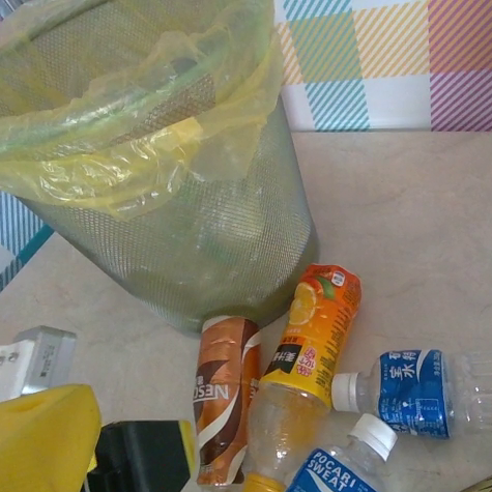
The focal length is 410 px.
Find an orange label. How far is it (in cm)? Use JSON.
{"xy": [326, 297], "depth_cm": 36.3}
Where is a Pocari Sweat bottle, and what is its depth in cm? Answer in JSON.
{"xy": [336, 471], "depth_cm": 26.8}
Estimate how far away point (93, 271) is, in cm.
56.8
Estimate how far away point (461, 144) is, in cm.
52.9
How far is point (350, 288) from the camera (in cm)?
37.6
